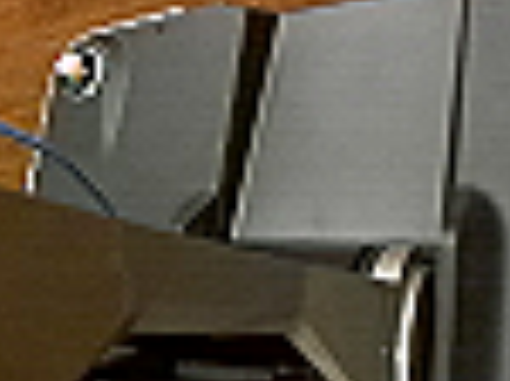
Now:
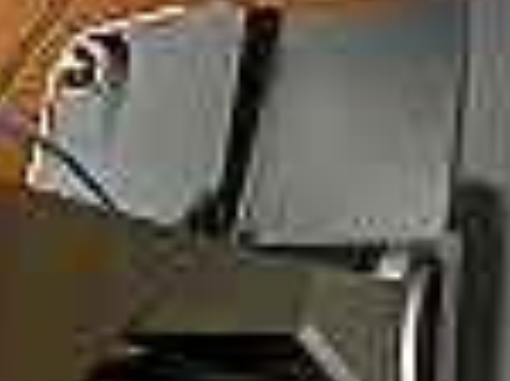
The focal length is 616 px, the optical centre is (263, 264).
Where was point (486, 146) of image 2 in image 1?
[481, 147]
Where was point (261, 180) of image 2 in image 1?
[261, 180]
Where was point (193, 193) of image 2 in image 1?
[193, 194]
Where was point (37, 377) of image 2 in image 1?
[30, 376]
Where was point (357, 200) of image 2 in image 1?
[354, 202]
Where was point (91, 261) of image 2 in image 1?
[84, 262]
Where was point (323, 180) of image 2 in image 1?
[320, 181]
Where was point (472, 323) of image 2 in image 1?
[468, 323]
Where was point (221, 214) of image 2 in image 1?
[219, 215]
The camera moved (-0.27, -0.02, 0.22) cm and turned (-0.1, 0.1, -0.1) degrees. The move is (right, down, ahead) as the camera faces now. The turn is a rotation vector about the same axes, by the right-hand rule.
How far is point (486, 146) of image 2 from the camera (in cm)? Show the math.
Same point in image 1: (481, 147)
Lens distortion: small
Corrected for the turn = (481, 147) rotated by (0.1, -0.1, 0.1) degrees = (480, 146)
Parallax in x = 480 − 486 = -6 px, too small to triangulate
Depth ≈ 41.6 cm
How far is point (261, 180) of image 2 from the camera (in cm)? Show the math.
Same point in image 1: (261, 180)
Lens distortion: small
Corrected for the turn = (261, 180) rotated by (0.1, -0.1, 0.1) degrees = (260, 179)
Parallax in x = 260 − 261 = -1 px, too small to triangulate
Depth ≈ 52.5 cm
